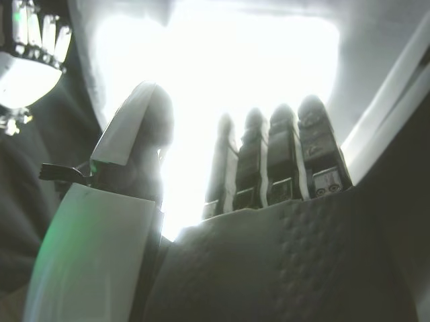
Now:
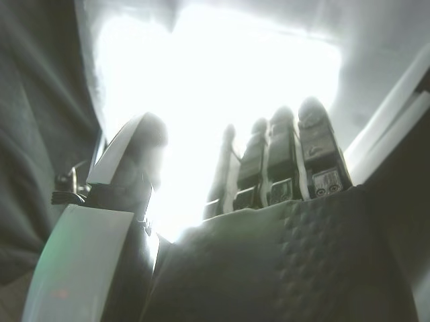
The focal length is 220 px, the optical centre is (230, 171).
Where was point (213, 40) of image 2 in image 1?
[207, 29]
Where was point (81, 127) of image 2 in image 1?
[81, 128]
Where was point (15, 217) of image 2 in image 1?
[18, 221]
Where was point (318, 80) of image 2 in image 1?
[315, 61]
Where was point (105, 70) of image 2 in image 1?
[102, 69]
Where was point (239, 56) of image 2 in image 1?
[234, 43]
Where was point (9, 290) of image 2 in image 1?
[14, 297]
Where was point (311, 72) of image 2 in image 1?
[308, 53]
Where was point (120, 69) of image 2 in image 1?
[117, 67]
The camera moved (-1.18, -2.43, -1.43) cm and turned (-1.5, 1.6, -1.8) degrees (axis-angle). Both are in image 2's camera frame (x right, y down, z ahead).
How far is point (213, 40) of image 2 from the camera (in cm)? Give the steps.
In image 1: (207, 29)
Lens distortion: small
Corrected for the turn = (207, 29) rotated by (1.5, -1.6, 1.8) degrees = (205, 19)
Disparity in y = 19 - 40 = -21 px
Pixels from centre = 19 - 171 = -152 px
Depth = (focal length * move down - pixels from centre * move ahead) / disparity = (220 * (-2.43) - (-152) * (-1.43)) / (-21) = (-534.6 - 217.36) / (-21) = -751.96 / (-21) = 35.8 cm
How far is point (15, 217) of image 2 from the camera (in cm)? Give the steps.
In image 1: (18, 221)
Lens distortion: small
Corrected for the turn = (18, 221) rotated by (1.5, -1.6, 1.8) degrees = (6, 209)
Disparity in x = 6 - 15 = -9 px, too small to triangulate
Depth by eye: about 65.2 cm
